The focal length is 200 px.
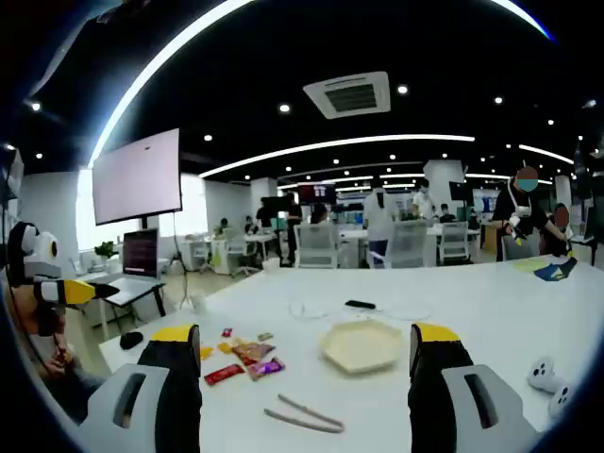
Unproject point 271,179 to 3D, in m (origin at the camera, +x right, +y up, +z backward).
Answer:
(-1.025, 1.636, -5.836)

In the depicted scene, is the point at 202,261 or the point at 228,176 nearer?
the point at 202,261

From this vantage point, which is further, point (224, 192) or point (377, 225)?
point (224, 192)

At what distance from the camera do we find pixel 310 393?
0.997 ft

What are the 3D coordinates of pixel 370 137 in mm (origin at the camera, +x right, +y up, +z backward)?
(1311, 1948, -3550)

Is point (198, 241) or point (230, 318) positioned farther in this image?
point (198, 241)

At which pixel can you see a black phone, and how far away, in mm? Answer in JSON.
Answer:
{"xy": [360, 305], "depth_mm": 666}

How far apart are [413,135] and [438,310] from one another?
3.830m

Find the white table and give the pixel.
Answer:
[492,302]

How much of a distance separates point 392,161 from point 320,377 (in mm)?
5942

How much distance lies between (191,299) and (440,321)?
88.0 cm

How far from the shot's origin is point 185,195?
478.5 centimetres

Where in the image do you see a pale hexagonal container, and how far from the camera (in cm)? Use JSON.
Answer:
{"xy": [362, 344], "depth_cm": 44.8}

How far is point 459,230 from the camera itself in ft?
7.602

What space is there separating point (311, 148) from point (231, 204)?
3209 mm

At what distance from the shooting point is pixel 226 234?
383.1 centimetres

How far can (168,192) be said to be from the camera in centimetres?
66.2

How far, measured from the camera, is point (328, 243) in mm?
2206

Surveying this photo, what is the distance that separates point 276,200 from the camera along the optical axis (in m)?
4.312

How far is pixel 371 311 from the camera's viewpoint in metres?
0.630
